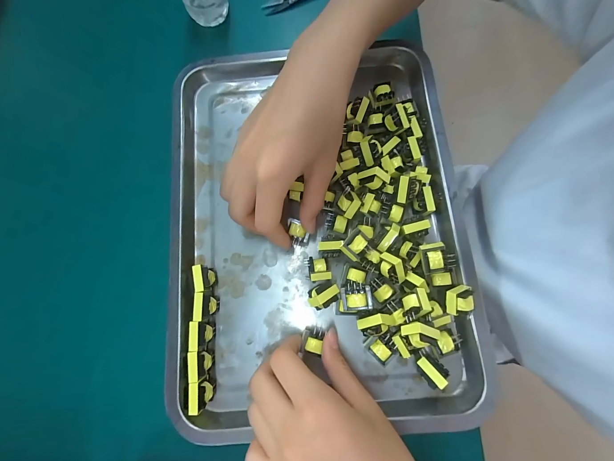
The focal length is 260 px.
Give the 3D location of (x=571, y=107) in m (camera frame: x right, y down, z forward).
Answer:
(0.209, -0.097, 0.205)

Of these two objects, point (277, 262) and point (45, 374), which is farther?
point (45, 374)

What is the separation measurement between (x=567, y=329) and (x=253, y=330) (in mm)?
270

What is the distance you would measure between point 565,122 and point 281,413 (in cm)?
30.7

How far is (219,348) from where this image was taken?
248 mm

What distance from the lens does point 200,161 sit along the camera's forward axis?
286 mm

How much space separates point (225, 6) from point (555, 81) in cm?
39.2

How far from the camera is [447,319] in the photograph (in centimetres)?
22.2

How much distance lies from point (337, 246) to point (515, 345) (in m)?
0.211

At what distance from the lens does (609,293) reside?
7.76 inches

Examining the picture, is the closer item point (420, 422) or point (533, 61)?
point (420, 422)

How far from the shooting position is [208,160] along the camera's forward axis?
288 mm

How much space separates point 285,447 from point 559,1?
1.221ft

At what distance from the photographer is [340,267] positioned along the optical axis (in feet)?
0.851

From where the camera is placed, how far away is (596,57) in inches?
7.42

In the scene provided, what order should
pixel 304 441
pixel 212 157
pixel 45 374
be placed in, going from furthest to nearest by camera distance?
pixel 45 374, pixel 212 157, pixel 304 441

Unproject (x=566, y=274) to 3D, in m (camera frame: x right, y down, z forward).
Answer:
(0.223, 0.038, 0.223)

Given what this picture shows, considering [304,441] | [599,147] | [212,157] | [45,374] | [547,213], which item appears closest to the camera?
[304,441]

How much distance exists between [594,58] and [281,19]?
345 mm

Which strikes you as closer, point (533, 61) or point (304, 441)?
point (304, 441)

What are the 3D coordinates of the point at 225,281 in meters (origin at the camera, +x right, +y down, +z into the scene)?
(-0.082, 0.051, 0.261)

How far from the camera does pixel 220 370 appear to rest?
244 millimetres

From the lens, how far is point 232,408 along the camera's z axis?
0.238 m
